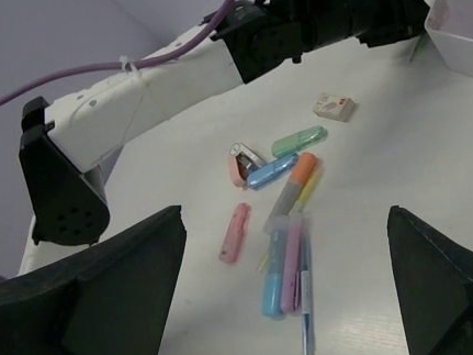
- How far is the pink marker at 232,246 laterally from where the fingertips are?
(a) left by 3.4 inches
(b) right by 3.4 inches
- (a)
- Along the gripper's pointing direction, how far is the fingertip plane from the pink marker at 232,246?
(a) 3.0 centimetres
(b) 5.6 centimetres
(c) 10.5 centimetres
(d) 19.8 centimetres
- (d)
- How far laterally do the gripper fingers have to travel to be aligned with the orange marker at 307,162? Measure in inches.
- right by 0.5 inches
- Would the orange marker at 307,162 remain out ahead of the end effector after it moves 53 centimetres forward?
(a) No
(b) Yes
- (a)
